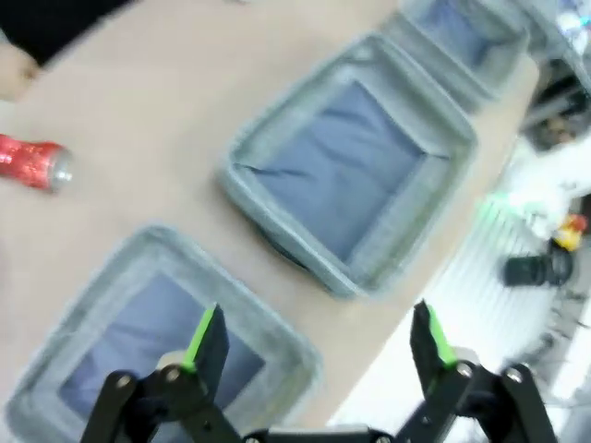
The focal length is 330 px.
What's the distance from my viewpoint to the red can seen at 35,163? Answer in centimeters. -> ~27.7 cm
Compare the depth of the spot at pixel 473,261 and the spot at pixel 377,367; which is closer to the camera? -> the spot at pixel 377,367
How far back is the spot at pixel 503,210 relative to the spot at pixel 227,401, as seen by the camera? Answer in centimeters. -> ~35.1 cm
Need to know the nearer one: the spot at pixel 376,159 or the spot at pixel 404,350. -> the spot at pixel 376,159
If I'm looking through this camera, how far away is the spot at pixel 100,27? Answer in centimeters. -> ~35.7 cm
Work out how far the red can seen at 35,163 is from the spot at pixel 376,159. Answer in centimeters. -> ~41.9 cm
